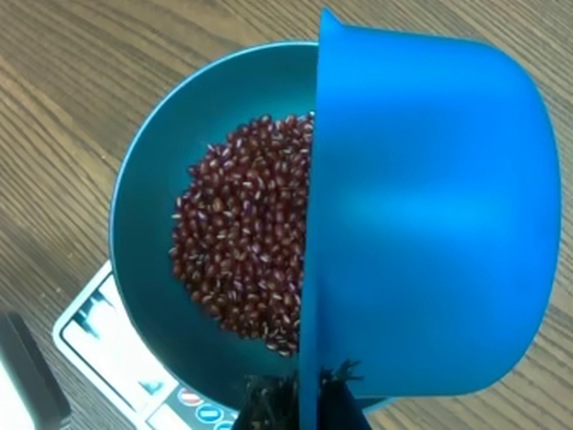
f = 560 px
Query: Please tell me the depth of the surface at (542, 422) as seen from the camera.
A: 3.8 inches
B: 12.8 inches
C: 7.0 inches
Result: B: 12.8 inches
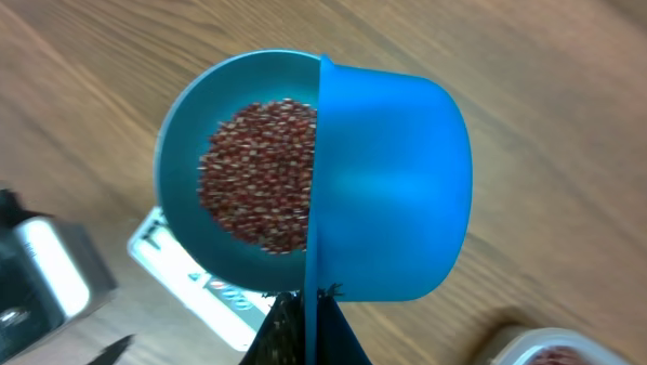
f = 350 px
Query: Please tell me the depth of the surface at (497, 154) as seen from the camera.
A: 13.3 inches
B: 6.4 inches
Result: A: 13.3 inches
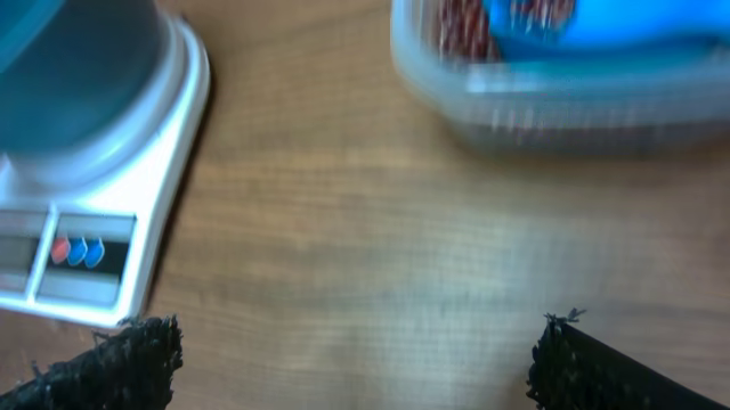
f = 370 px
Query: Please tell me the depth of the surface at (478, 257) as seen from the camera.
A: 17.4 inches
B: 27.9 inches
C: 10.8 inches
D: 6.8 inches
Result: D: 6.8 inches
